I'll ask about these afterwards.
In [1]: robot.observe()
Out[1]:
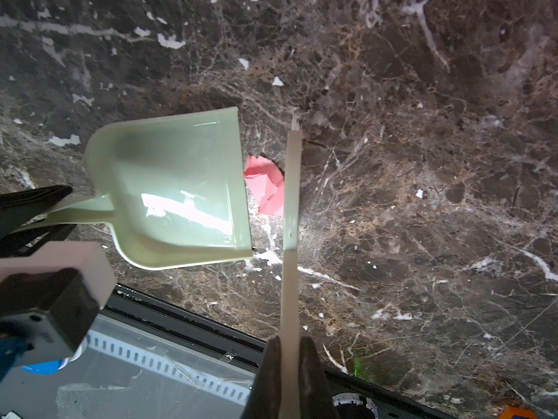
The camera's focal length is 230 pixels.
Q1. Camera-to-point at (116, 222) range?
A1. Approximately 20.6 centimeters

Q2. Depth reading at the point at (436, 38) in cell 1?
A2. Approximately 16.5 centimeters

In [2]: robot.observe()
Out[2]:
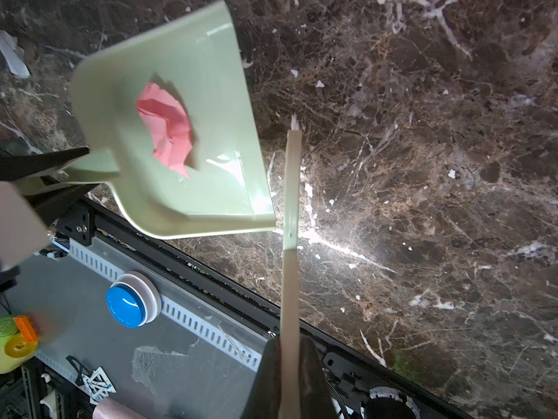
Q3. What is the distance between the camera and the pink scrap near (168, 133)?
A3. Approximately 18.4 centimeters

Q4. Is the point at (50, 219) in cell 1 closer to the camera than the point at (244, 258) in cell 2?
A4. Yep

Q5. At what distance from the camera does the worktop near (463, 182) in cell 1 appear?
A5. Approximately 19.6 centimeters

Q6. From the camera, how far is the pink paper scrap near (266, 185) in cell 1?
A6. Approximately 21.8 centimeters

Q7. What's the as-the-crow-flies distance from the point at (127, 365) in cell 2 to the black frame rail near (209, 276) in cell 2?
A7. Approximately 31.1 centimeters

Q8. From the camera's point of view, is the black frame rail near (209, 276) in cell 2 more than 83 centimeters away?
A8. Nope

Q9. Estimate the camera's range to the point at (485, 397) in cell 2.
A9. Approximately 25.8 centimeters

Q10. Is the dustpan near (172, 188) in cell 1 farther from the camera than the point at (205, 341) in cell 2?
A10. Nope

